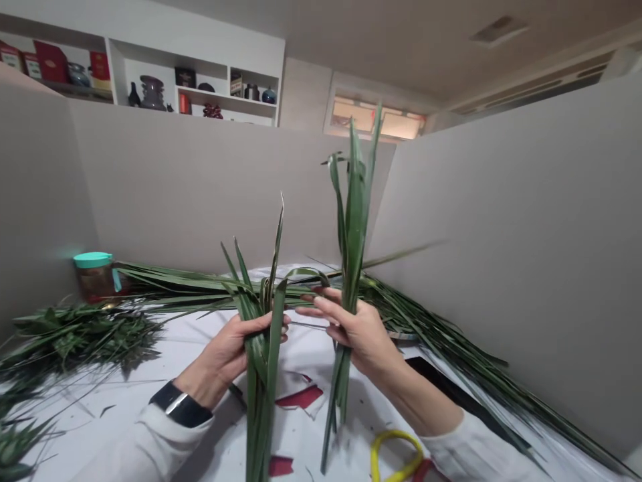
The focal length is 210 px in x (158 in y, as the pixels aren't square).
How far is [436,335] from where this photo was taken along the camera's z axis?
18.69 inches

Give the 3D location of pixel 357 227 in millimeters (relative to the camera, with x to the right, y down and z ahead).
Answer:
(50, -27, 318)

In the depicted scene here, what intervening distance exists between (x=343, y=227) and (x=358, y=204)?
0.06m

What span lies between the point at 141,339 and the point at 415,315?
0.58 meters

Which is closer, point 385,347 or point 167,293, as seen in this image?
point 385,347

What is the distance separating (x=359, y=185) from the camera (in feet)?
1.10

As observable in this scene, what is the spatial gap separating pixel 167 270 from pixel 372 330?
580 mm

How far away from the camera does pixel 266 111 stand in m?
1.77

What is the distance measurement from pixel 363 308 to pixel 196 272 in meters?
0.50

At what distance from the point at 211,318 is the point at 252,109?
6.975 feet

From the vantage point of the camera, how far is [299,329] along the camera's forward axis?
48.4cm

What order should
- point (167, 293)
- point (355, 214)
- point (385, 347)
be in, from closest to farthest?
1. point (385, 347)
2. point (355, 214)
3. point (167, 293)

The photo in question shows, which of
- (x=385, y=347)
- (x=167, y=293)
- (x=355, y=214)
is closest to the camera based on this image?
(x=385, y=347)

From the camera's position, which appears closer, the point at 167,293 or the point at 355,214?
the point at 355,214

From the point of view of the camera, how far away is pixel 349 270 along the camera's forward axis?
0.959 feet

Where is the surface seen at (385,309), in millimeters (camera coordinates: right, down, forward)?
(150, 217, 532)

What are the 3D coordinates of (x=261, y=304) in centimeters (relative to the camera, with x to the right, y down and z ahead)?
(-9.0, 12.7, 30.5)

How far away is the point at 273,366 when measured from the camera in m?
0.25

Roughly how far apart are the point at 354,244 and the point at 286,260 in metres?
0.38

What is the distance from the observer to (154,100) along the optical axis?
1.44 metres

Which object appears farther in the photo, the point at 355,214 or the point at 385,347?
the point at 355,214

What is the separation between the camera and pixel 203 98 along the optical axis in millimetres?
1573

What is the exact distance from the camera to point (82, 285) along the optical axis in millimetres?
418
